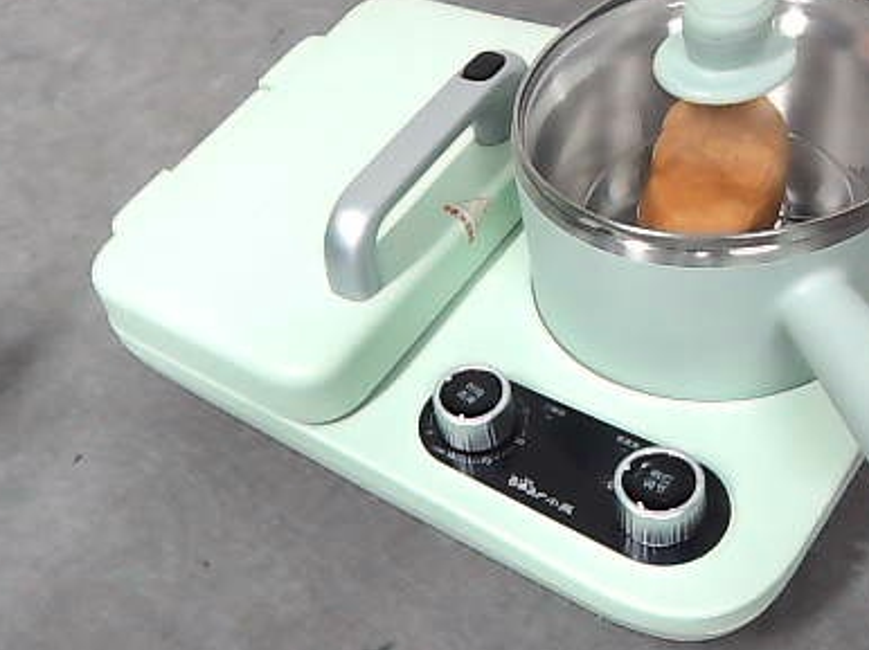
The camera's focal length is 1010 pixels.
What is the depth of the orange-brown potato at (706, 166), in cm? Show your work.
Real size ≈ 4.8 cm
Endpoints: (651, 166), (786, 166)
Apparent size = 786 - 651 = 135 px
Depth = focal length * real size / apparent size = 1010 * 4.8 / 135 = 35.9 cm
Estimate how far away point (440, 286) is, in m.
0.463
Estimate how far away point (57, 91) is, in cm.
76.5
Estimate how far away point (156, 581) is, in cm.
49.5
